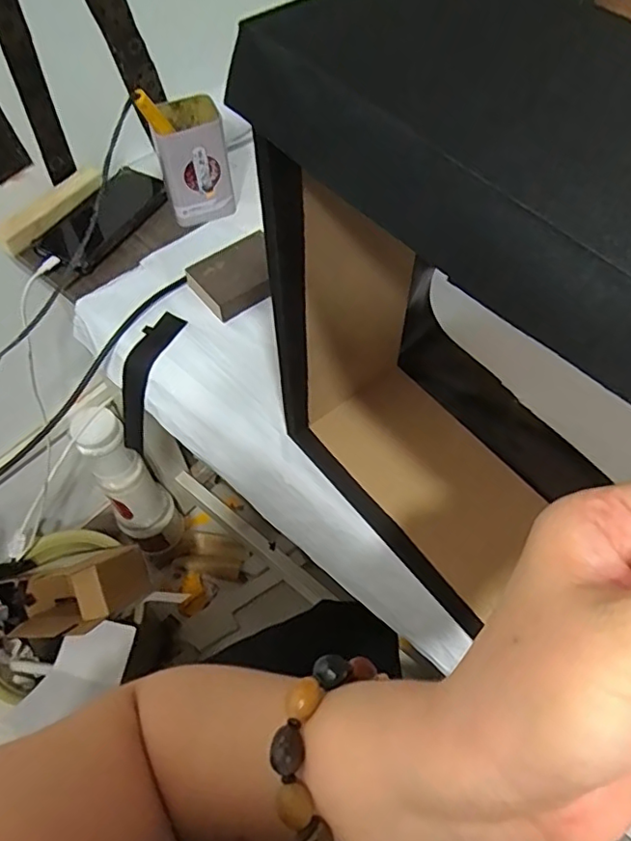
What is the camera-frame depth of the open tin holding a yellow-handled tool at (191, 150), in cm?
63.0
